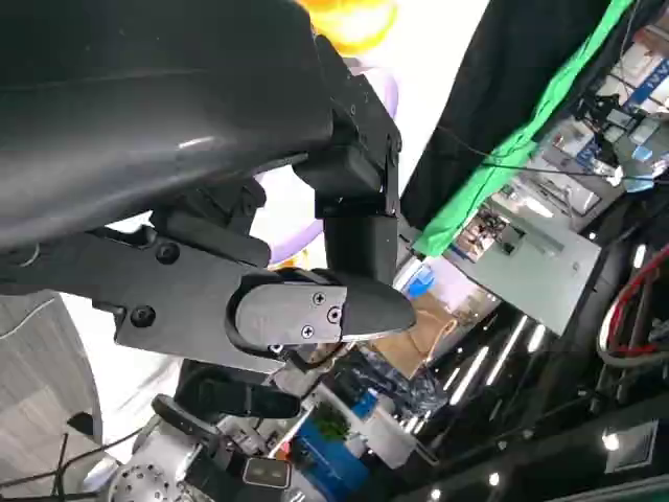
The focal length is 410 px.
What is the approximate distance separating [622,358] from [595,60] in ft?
11.539

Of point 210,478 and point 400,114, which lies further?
point 400,114

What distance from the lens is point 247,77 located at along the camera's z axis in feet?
0.232

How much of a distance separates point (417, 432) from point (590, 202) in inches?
139.66

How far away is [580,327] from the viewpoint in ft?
14.389

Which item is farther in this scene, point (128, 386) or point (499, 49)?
point (499, 49)

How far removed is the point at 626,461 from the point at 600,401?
2.443 feet

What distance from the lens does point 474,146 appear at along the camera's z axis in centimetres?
83.4

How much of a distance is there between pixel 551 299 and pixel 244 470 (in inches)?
47.37

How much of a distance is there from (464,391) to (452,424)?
43.9 cm

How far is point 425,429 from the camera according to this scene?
5.208 m

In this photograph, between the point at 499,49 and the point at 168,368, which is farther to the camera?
the point at 499,49

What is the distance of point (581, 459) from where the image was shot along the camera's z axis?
3.212 m

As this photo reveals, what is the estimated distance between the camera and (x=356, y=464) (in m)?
5.240

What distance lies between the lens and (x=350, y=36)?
229mm

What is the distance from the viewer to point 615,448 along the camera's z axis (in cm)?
290.7

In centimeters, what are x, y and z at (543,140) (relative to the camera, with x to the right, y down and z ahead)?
(53.2, -29.5, 107.3)

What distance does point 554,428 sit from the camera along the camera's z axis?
377.6 cm

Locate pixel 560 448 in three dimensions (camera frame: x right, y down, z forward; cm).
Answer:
(178.5, 158.9, 329.5)

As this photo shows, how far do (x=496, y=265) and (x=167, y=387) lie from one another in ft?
3.937

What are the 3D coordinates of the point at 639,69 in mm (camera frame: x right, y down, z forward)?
(2958, -1818, 4024)

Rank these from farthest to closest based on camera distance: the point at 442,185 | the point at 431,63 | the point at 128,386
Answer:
1. the point at 442,185
2. the point at 431,63
3. the point at 128,386

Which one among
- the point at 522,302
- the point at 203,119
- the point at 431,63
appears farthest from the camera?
the point at 522,302
